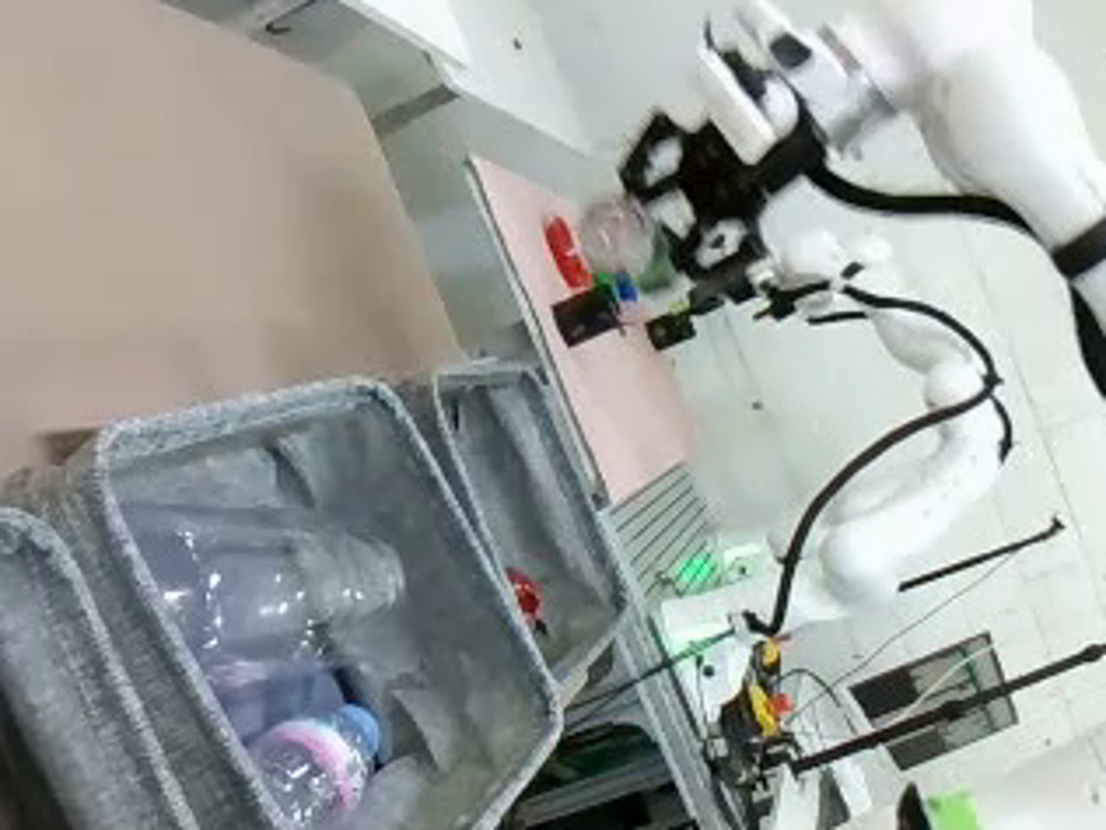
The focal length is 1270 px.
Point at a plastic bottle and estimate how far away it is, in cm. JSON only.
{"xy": [316, 761], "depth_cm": 55.8}
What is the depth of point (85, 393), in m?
0.59
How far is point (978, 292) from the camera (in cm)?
318.8
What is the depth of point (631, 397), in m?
2.58
